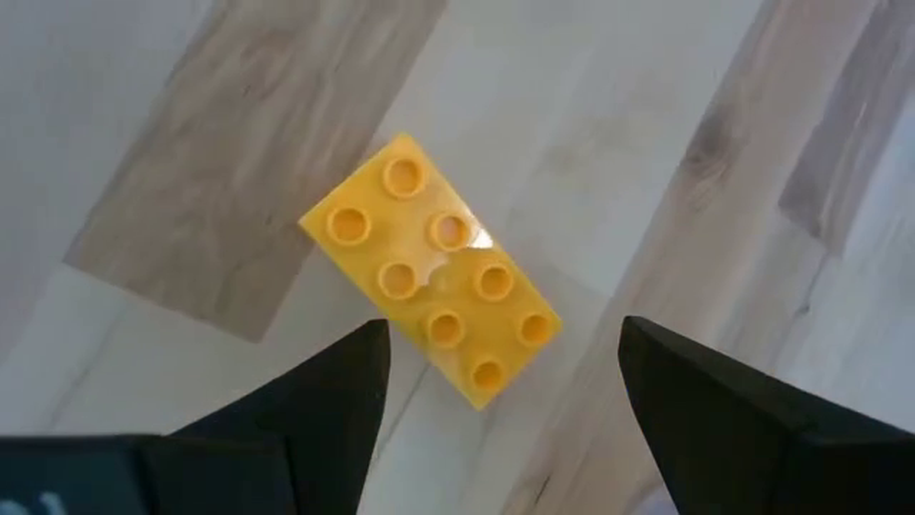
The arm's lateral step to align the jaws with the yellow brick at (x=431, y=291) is 2 cm to the left.
